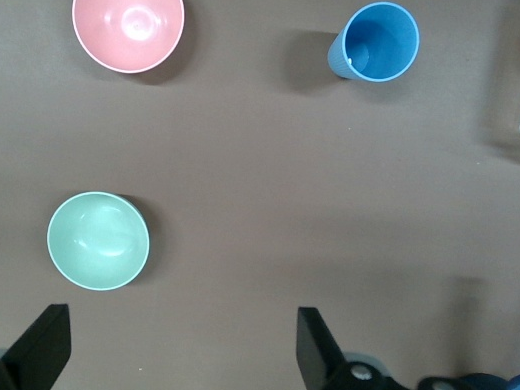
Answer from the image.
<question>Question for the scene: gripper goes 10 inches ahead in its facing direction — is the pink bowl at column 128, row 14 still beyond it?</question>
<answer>yes</answer>
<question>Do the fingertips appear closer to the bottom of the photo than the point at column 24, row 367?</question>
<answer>No.</answer>
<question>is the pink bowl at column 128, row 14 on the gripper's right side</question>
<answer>no</answer>
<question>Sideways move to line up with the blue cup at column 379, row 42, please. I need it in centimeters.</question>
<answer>Probably 22.3 centimeters right.</answer>
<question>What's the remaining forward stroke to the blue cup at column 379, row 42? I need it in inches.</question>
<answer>That'd be 13.3 inches.</answer>
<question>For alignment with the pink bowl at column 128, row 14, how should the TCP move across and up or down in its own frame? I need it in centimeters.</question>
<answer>Go 9.5 centimeters left and 22.8 centimeters up.</answer>
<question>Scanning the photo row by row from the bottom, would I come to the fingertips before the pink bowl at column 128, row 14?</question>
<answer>Yes.</answer>
